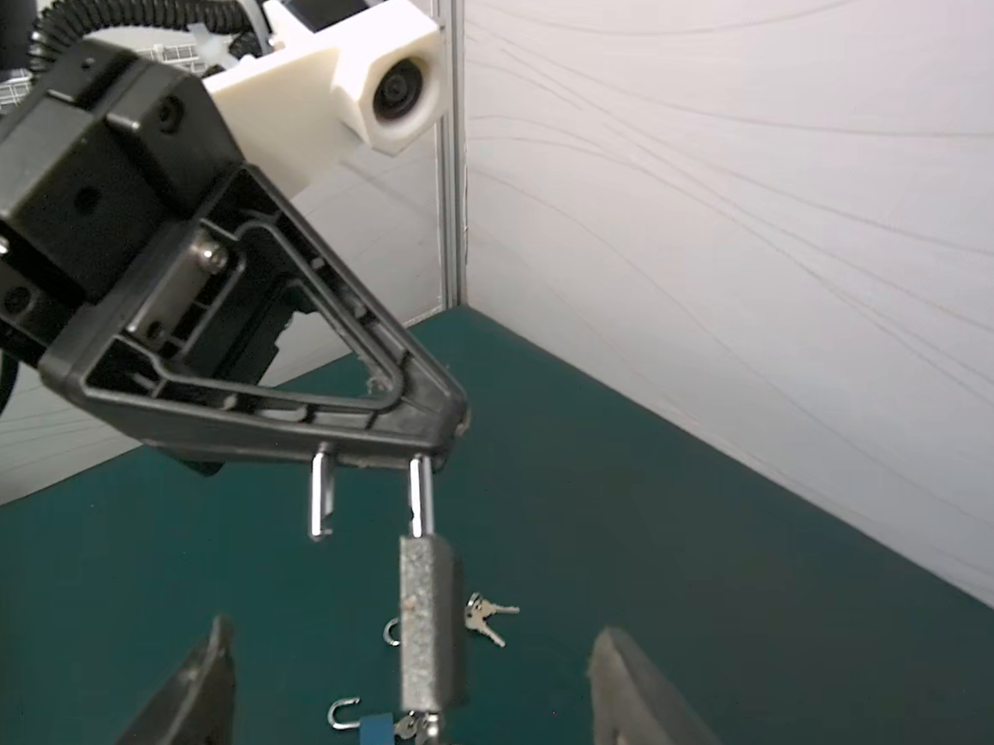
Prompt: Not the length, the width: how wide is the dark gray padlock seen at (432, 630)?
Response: Approx. 1.2 cm.

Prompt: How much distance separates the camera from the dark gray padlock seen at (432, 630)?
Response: Approx. 10.5 cm.

